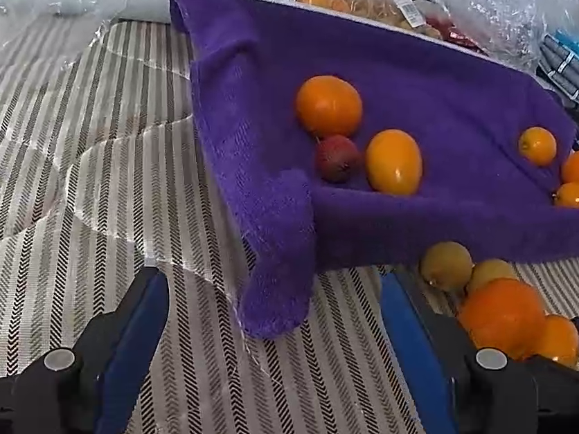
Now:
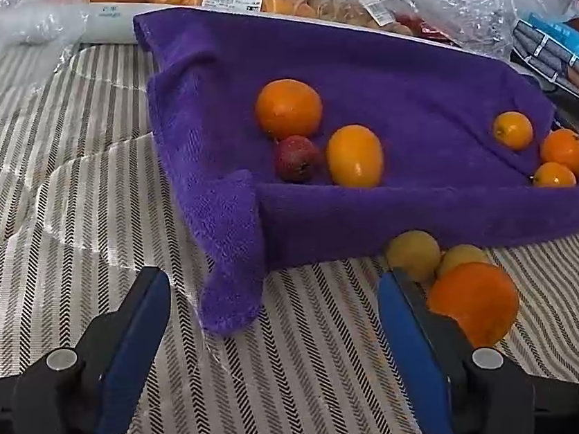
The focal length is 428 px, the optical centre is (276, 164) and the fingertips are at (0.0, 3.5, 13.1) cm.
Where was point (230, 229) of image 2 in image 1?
[284, 231]
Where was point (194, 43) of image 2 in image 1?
[236, 31]
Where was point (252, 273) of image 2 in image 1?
[302, 277]
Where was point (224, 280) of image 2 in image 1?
[273, 283]
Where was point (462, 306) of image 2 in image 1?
[495, 322]
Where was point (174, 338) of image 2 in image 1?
[212, 338]
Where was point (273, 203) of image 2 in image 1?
[323, 206]
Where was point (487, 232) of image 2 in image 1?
[513, 247]
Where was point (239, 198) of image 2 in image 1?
[295, 199]
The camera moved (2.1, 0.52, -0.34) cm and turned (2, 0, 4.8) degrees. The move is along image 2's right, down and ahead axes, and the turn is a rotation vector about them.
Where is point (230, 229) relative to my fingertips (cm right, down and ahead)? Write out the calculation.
Same point in image 1: (284, 231)
Lens distortion: small
Corrected for the turn = (284, 231) rotated by (-2, 0, -4.8) degrees = (290, 245)
Disparity in x = 290 - 230 = 60 px
Pixels from centre = 290 - 276 = 14 px
Depth = (focal length * move right - pixels from centre * move ahead) / disparity = (428 * 2.1 - 14 * (-0.34)) / 60 = (898.8 - (-4.76)) / 60 = 903.56 / 60 = 15.1 cm
Right of the camera = (x - centre x) * depth / focal length = (230 - 276) * 15.1 / 428 = -1.6 cm
Down from the camera = (y - centre y) * depth / focal length = (229 - 164) * 15.1 / 428 = 2.3 cm
Offset = (right, down, depth) - fingertips = (-1.6, 2.3, 15.1) - (0.0, 3.5, 13.1) = (-1.6, -1.2, 2.0) cm
Is that point where the fingertips would close? no
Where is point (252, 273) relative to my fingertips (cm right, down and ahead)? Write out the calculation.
Same point in image 1: (302, 277)
Lens distortion: small
Corrected for the turn = (302, 277) rotated by (-2, 0, -4.8) degrees = (312, 291)
Disparity in x = 312 - 252 = 60 px
Pixels from centre = 312 - 276 = 36 px
Depth = (focal length * move right - pixels from centre * move ahead) / disparity = (428 * 2.1 - 36 * (-0.34)) / 60 = (898.8 - (-12.24)) / 60 = 911.04 / 60 = 15.2 cm
Right of the camera = (x - centre x) * depth / focal length = (252 - 276) * 15.2 / 428 = -0.9 cm
Down from the camera = (y - centre y) * depth / focal length = (273 - 164) * 15.2 / 428 = 3.9 cm
Offset = (right, down, depth) - fingertips = (-0.9, 3.9, 15.2) - (0.0, 3.5, 13.1) = (-0.9, 0.4, 2.1) cm
Is that point where the fingertips would close? no
